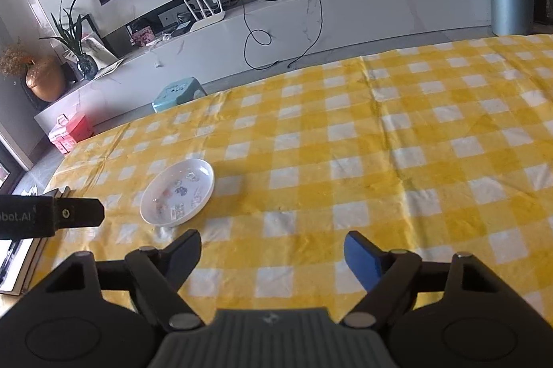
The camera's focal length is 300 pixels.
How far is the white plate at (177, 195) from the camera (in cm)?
32.1
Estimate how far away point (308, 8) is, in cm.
120.6
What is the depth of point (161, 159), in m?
0.388
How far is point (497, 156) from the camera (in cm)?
21.6
